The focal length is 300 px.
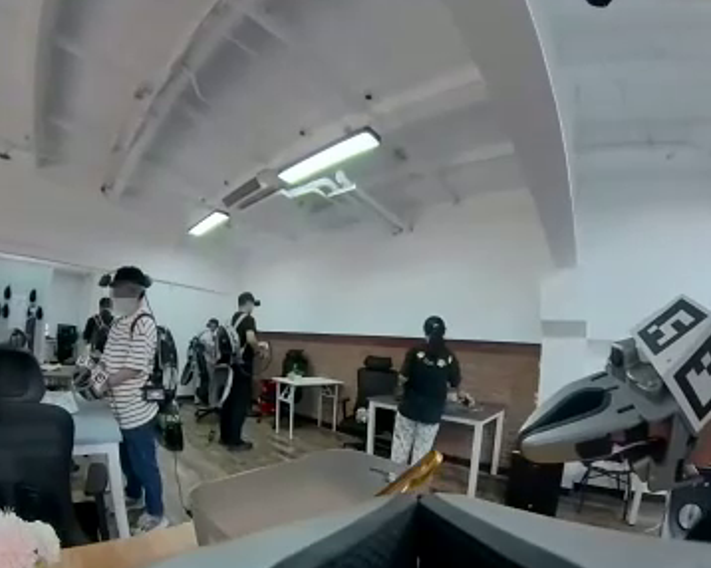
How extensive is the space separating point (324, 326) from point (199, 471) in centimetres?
253.1

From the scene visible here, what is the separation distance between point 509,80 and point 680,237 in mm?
2514

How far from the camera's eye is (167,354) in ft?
5.719

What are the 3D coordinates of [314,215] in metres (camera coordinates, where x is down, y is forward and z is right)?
(-1.004, 4.499, -0.598)

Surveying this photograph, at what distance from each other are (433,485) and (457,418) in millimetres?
768

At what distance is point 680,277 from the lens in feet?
5.720

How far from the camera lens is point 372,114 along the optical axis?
2754 mm

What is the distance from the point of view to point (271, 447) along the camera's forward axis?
10.143 ft

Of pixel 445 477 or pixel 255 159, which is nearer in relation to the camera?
pixel 445 477

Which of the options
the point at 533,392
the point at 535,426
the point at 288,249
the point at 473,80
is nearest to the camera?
the point at 535,426

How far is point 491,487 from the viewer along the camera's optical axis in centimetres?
215.9

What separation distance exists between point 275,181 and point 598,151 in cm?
319.5

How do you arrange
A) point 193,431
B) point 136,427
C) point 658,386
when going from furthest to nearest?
point 193,431
point 136,427
point 658,386

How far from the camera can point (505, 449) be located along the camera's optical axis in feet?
8.136

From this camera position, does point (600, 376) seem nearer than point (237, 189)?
Yes

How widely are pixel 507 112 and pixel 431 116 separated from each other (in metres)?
1.780

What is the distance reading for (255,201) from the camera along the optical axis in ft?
11.766

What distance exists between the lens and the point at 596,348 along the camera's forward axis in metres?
2.113

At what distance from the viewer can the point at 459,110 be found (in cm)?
242.3

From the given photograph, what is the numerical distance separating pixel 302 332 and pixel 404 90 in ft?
11.474

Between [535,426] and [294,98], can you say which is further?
[294,98]

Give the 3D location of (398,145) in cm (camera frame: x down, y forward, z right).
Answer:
(-125.1, 266.0, 35.0)

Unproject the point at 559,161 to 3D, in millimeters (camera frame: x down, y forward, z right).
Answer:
(-610, 1186, 899)
